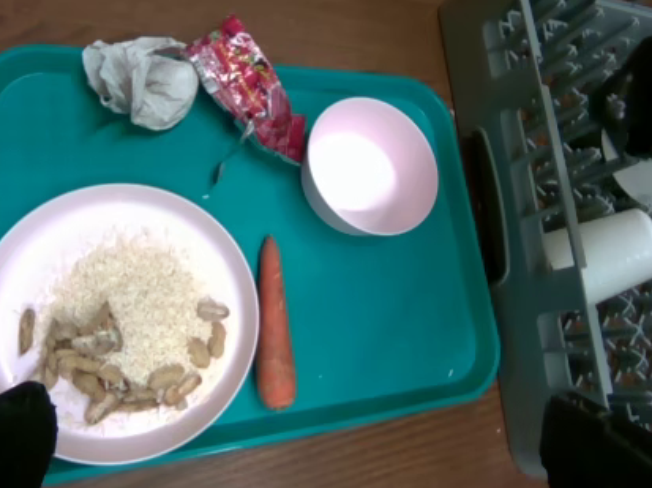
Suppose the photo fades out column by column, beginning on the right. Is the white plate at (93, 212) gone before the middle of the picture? no
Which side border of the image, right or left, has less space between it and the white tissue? left
